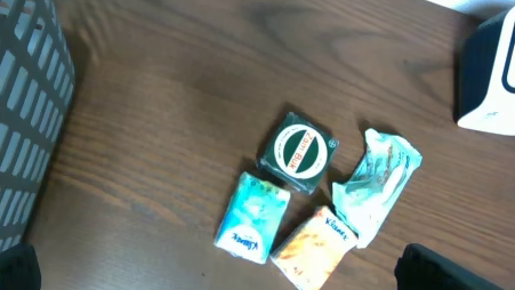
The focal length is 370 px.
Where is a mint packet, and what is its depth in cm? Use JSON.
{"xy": [259, 201], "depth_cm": 35.8}
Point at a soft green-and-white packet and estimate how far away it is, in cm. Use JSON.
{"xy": [363, 198], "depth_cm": 36.2}
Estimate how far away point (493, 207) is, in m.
0.414
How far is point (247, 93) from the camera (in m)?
0.415
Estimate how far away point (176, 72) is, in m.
0.412
